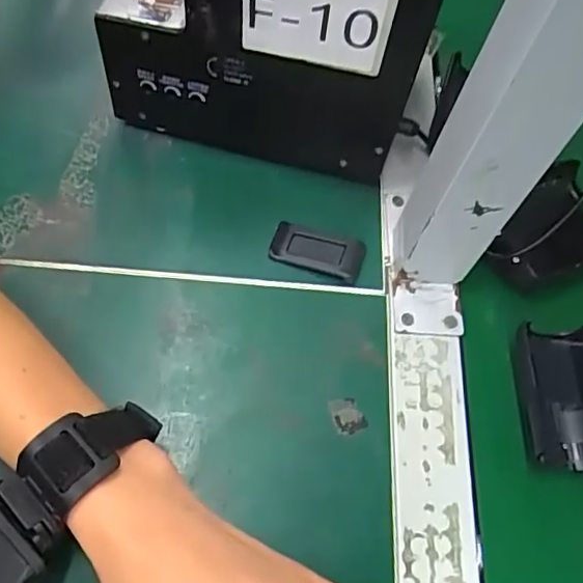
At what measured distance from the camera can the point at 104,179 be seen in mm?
378

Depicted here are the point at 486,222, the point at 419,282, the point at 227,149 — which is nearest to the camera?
the point at 486,222

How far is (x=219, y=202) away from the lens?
37.4 centimetres

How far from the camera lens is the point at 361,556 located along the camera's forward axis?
28.3 centimetres

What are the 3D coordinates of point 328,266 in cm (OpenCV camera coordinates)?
(2.0, -1.4, 36.0)

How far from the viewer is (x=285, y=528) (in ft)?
0.941

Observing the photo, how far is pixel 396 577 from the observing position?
28.1 cm

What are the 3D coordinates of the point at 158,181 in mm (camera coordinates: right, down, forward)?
(-89, -70, 381)

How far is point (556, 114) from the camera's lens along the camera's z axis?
0.254 metres

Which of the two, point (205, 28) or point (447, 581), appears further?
point (205, 28)

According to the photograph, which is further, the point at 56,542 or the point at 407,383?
the point at 407,383

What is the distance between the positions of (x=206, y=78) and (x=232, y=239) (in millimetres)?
93

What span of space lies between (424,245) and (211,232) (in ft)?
0.411

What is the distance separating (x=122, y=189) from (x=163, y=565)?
0.241 meters

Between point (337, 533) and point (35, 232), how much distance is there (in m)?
0.250

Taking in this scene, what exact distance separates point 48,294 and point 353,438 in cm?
19.7

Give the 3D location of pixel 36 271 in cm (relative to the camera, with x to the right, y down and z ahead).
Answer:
(-15.6, -1.2, 34.0)

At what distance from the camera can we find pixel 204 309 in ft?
1.117

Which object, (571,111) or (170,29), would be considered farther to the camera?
(170,29)

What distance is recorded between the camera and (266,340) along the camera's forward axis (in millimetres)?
337

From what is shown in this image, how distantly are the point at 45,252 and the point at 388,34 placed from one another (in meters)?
0.223

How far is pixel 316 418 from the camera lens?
1.038 ft

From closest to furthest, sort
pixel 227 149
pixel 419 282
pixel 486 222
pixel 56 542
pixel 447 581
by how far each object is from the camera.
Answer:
pixel 56 542
pixel 447 581
pixel 486 222
pixel 419 282
pixel 227 149
